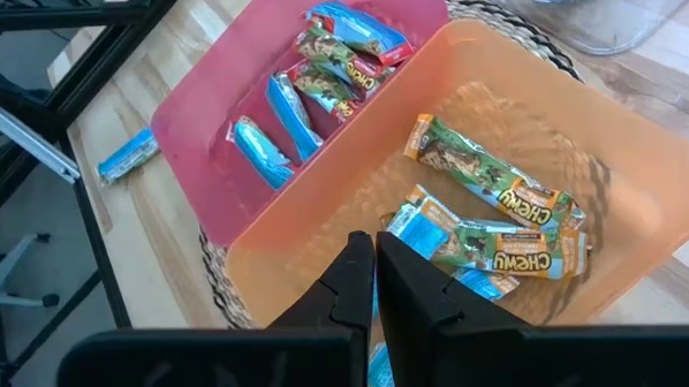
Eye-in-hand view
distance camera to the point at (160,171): 46.1 cm
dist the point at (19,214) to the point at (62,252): 61.6 cm
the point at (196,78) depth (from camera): 37.8 cm
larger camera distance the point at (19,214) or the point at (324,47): the point at (19,214)
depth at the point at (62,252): 191.3 cm
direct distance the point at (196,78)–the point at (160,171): 14.3 cm
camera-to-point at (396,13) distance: 34.4 cm
